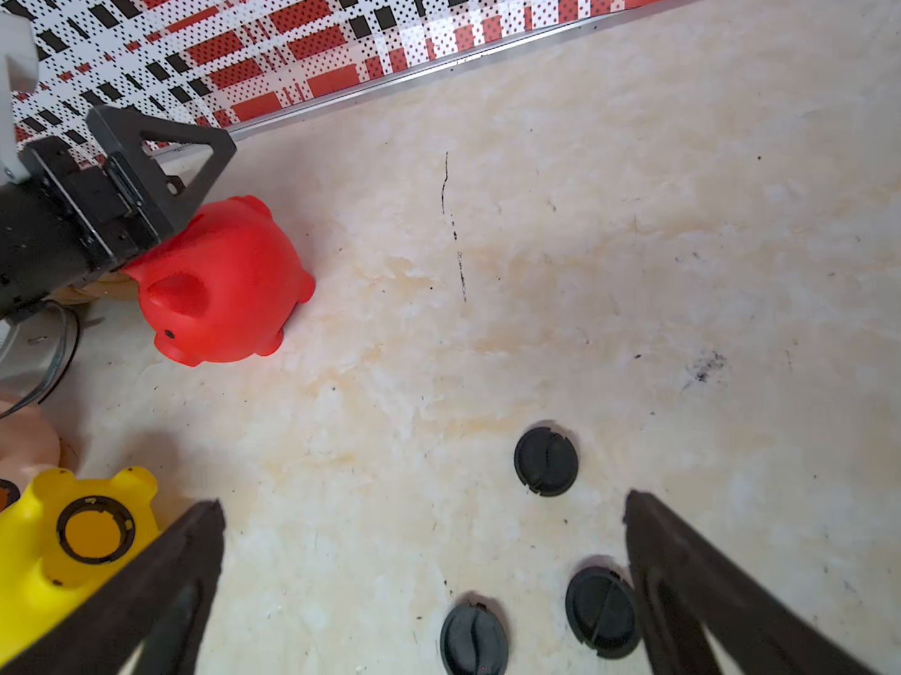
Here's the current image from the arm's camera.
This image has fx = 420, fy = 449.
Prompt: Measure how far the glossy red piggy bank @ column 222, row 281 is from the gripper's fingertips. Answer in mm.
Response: 240 millimetres

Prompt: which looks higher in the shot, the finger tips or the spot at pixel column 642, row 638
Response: the finger tips

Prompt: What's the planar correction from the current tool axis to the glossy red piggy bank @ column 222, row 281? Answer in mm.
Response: 136 millimetres to the left / 30 millimetres down

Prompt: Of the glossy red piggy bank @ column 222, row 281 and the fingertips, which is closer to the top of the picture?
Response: the glossy red piggy bank @ column 222, row 281

